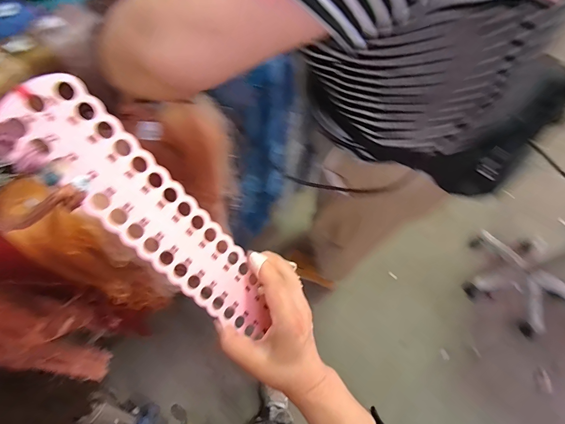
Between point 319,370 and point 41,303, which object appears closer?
point 319,370

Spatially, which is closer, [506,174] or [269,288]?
[269,288]

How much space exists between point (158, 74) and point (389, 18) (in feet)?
0.719

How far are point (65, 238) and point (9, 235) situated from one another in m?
0.050

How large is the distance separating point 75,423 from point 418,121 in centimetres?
83.4

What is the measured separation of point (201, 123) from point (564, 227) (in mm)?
1907

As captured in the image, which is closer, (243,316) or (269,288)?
(269,288)

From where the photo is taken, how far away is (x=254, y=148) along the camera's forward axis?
2.150ft

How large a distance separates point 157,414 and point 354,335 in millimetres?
717

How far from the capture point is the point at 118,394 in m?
1.106

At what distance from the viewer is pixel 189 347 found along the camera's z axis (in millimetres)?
1204

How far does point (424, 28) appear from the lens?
1.062 feet

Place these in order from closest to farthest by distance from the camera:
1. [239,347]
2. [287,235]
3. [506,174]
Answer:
[239,347]
[506,174]
[287,235]

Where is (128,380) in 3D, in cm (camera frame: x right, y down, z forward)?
(-54.0, 58.8, 112.9)

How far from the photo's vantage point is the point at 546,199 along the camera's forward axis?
173.3 centimetres

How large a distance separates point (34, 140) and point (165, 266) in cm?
12.0

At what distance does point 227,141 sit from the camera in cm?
51.7

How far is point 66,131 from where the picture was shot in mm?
206

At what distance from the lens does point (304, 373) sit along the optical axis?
27.9 cm

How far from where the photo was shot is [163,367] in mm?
1170

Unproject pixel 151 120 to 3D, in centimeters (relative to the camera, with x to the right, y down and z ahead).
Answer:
(-17.4, -12.1, 42.5)

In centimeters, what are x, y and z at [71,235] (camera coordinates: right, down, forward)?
(-24.0, 2.7, 36.2)

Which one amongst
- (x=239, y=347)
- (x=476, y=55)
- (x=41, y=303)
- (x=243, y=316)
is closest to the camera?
(x=239, y=347)
